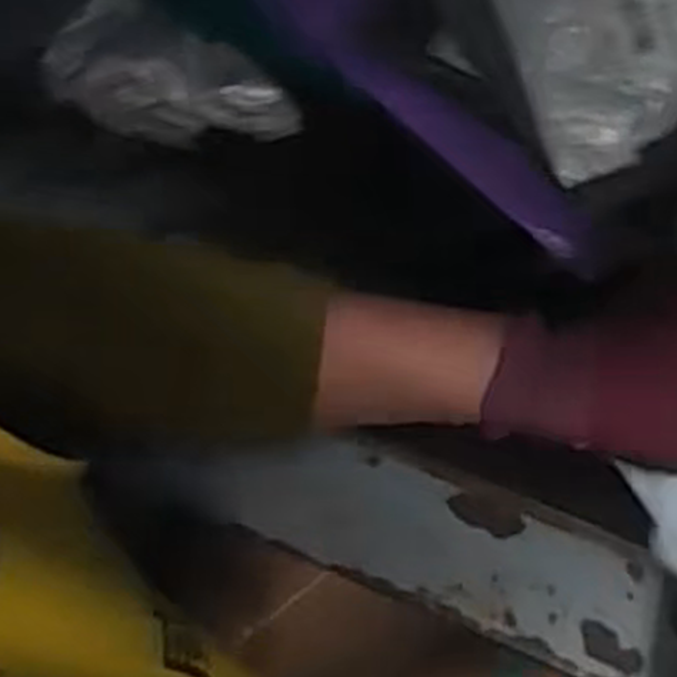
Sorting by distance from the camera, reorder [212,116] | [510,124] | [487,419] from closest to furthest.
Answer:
[487,419], [510,124], [212,116]

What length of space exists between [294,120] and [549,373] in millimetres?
369

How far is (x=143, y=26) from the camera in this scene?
77.0 cm

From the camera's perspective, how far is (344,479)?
57.6cm

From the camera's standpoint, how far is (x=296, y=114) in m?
0.754

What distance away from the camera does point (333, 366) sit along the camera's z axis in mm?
452

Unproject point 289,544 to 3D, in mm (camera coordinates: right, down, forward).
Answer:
(-22, 98, 565)

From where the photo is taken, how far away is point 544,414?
0.436 meters

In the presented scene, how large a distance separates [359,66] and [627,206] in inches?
5.77

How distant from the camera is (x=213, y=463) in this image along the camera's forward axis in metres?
0.578

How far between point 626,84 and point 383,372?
0.179 metres

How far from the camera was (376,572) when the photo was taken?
55.7cm

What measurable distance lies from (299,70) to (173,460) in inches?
11.32

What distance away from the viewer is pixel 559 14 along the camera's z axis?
0.513m

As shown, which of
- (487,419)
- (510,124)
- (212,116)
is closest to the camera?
(487,419)

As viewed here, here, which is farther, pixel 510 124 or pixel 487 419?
pixel 510 124

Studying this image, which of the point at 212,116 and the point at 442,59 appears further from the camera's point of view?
the point at 212,116

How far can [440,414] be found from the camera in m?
0.462

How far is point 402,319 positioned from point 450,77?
0.150 meters

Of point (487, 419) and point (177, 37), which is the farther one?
point (177, 37)

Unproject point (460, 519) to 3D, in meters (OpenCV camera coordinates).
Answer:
(0.060, 0.088, 0.566)

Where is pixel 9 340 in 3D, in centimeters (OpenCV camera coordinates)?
(-12.7, 0.0, 47.3)

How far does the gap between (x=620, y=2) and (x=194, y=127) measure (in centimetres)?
34.2
